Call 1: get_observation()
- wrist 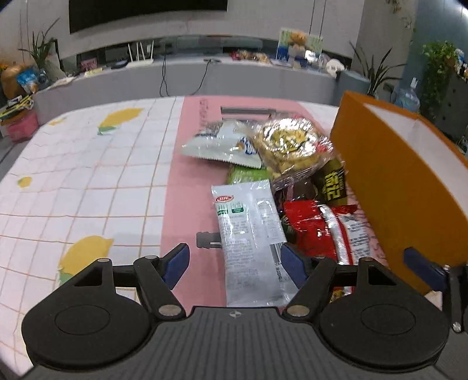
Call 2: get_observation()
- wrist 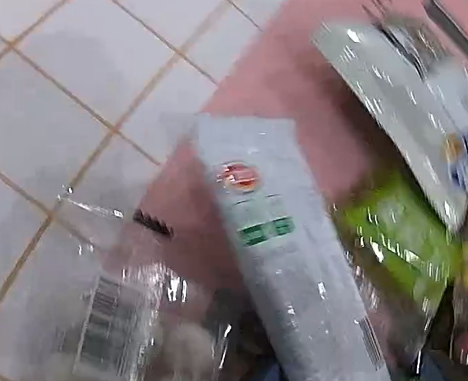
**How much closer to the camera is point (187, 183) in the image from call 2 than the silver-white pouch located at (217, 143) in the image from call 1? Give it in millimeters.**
77 mm

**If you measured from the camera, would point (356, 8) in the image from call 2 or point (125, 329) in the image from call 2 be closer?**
point (125, 329) in the image from call 2

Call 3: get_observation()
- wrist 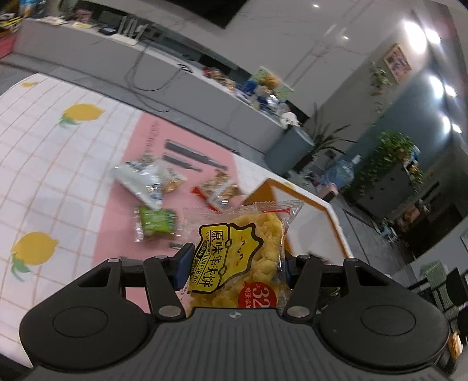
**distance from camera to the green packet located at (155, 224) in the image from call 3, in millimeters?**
~317 mm

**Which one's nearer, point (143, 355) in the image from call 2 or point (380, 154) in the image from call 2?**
point (143, 355) in the image from call 2

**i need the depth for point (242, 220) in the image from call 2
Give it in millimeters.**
~159 mm

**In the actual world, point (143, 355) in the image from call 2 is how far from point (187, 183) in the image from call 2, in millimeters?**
~68 mm

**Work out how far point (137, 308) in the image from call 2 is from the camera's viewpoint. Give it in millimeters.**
~151 mm

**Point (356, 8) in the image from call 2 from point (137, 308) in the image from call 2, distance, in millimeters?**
~239 mm

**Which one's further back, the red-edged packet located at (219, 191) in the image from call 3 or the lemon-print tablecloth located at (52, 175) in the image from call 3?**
the red-edged packet

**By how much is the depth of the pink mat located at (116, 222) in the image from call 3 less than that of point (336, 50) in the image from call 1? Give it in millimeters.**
1154 mm

